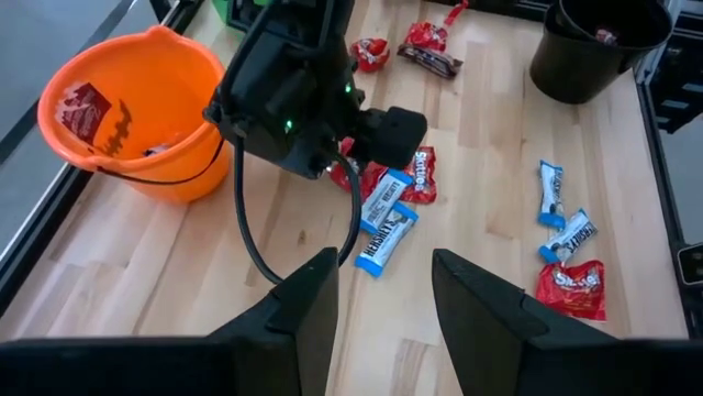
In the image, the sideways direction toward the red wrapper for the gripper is right.
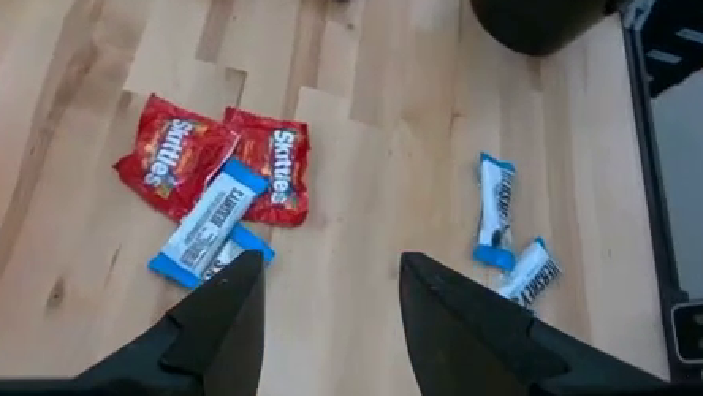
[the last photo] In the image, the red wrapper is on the left.
